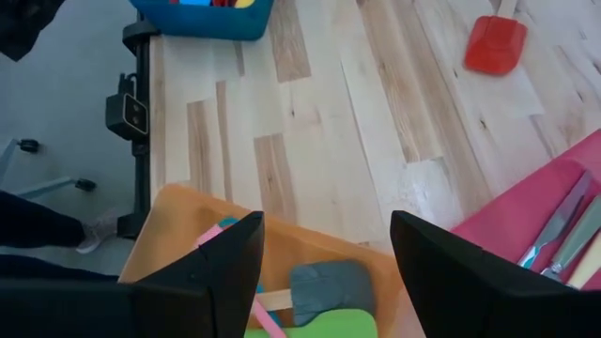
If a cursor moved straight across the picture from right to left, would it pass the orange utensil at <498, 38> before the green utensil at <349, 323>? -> yes
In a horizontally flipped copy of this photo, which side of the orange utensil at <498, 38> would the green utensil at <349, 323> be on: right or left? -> right
